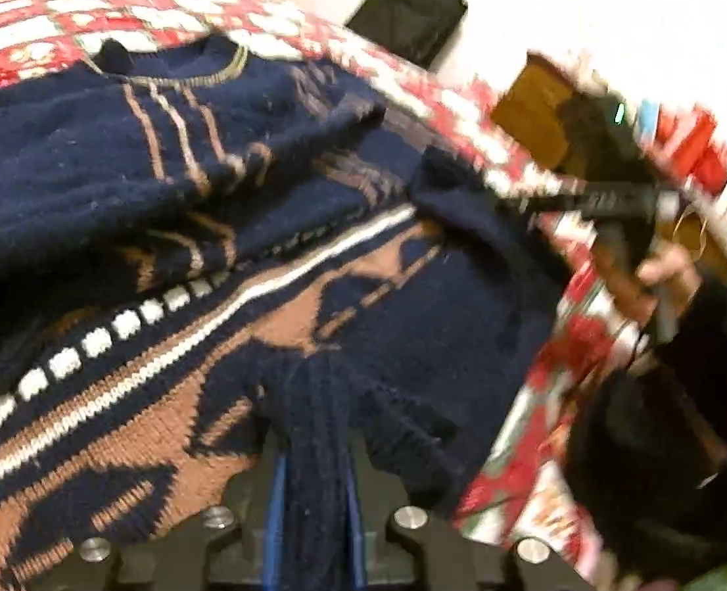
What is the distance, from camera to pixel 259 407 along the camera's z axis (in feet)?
0.442

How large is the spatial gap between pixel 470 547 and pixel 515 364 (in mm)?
189

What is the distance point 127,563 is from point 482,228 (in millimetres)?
270

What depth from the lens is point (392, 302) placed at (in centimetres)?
21.2

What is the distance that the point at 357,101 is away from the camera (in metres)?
0.299

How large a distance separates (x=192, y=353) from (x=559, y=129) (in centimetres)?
154.6

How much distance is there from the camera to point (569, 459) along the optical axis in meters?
0.278

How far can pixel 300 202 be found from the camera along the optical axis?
0.214 metres

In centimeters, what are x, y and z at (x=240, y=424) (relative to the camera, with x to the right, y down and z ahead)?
(-4.2, 4.4, 12.9)

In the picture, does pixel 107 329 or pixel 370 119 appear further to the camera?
pixel 370 119

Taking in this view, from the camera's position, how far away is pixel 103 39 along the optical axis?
290 mm

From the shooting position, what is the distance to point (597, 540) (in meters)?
0.240

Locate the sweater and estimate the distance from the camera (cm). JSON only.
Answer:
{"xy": [77, 200], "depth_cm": 10.8}

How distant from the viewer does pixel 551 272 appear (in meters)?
0.303

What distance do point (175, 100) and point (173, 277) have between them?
132 mm

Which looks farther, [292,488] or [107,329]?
[107,329]

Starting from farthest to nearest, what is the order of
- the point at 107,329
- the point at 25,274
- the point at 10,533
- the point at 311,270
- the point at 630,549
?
1. the point at 630,549
2. the point at 311,270
3. the point at 107,329
4. the point at 25,274
5. the point at 10,533

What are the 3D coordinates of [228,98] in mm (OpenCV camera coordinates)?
(-80, -126, 222)
